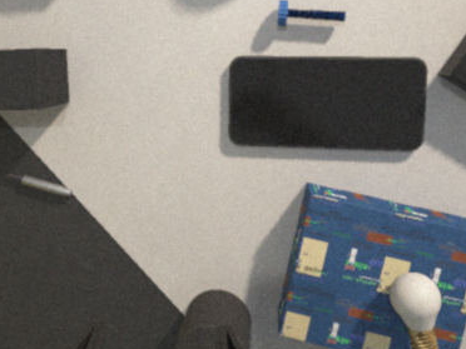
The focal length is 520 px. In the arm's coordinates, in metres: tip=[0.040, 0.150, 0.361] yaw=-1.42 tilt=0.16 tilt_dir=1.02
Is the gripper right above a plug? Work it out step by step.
Plug: pixel (43, 184)
Going straight down, the gripper lands at: (229, 149)
Offset right in the picture ~ -0.152 m
Offset up in the picture ~ -0.035 m
Picture right, in the arm's axes = (cos(yaw), sin(yaw)) = (cos(-1.42), sin(-1.42)) = (0.150, -0.989)
Picture up, in the arm's axes = (-sin(yaw), cos(yaw)) = (0.989, 0.150)
Move = offset right * picture right + offset up * picture up = -0.152 * (0.150, -0.989) + (-0.035) * (0.989, 0.150) = (-0.057, 0.145) m
New position = tip + move = (0.040, 0.150) + (-0.057, 0.145) = (-0.017, 0.295) m
Length of the move = sqrt((-0.057)**2 + 0.145**2) = 0.156 m
Lined up (within 0.02 m)? 0.156 >= 0.02, so no
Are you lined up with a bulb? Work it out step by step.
Bulb: pixel (417, 309)
Going straight down, the gripper lands at: (229, 149)
Offset right in the picture ~ 0.128 m
Offset up in the picture ~ -0.086 m
Picture right, in the arm's axes = (cos(yaw), sin(yaw)) = (cos(-1.42), sin(-1.42)) = (0.150, -0.989)
Picture up, in the arm's axes = (-sin(yaw), cos(yaw)) = (0.989, 0.150)
Move = offset right * picture right + offset up * picture up = 0.128 * (0.150, -0.989) + (-0.086) * (0.989, 0.150) = (-0.066, -0.139) m
New position = tip + move = (0.040, 0.150) + (-0.066, -0.139) = (-0.026, 0.011) m
Length of the move = sqrt((-0.066)**2 + (-0.139)**2) = 0.154 m
Lined up (within 0.02 m)? 0.154 >= 0.02, so no
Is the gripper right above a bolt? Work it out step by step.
Bolt: pixel (306, 14)
Going straight down, the gripper lands at: (229, 149)
Offset right in the picture ~ 0.055 m
Offset up in the picture ~ 0.105 m
Picture right, in the arm's axes = (cos(yaw), sin(yaw)) = (cos(-1.42), sin(-1.42)) = (0.150, -0.989)
Picture up, in the arm's axes = (-sin(yaw), cos(yaw)) = (0.989, 0.150)
Move = offset right * picture right + offset up * picture up = 0.055 * (0.150, -0.989) + 0.105 * (0.989, 0.150) = (0.112, -0.039) m
New position = tip + move = (0.040, 0.150) + (0.112, -0.039) = (0.152, 0.111) m
Length of the move = sqrt(0.112**2 + (-0.039)**2) = 0.119 m
Lined up (within 0.02 m)? 0.119 >= 0.02, so no
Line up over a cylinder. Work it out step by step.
Cylinder: pixel (202, 339)
Going straight down, the gripper lands at: (229, 149)
Offset right in the picture ~ -0.012 m
Offset up in the picture ~ -0.127 m
Picture right, in the arm's axes = (cos(yaw), sin(yaw)) = (cos(-1.42), sin(-1.42)) = (0.150, -0.989)
Picture up, in the arm's axes = (-sin(yaw), cos(yaw)) = (0.989, 0.150)
Move = offset right * picture right + offset up * picture up = -0.012 * (0.150, -0.989) + (-0.127) * (0.989, 0.150) = (-0.127, -0.007) m
New position = tip + move = (0.040, 0.150) + (-0.127, -0.007) = (-0.087, 0.143) m
Length of the move = sqrt((-0.127)**2 + (-0.007)**2) = 0.127 m
Lined up before moving (within 0.02 m)? 0.127 >= 0.02, so no
